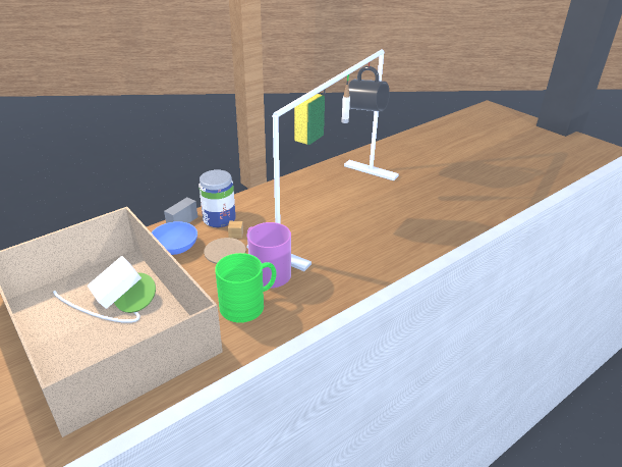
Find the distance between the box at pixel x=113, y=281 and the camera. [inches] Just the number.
42
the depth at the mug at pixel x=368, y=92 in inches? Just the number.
52
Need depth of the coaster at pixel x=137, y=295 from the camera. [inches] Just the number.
42
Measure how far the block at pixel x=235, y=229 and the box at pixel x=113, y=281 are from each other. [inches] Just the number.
13
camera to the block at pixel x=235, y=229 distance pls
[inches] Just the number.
50
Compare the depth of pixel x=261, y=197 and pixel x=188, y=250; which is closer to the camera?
pixel x=188, y=250
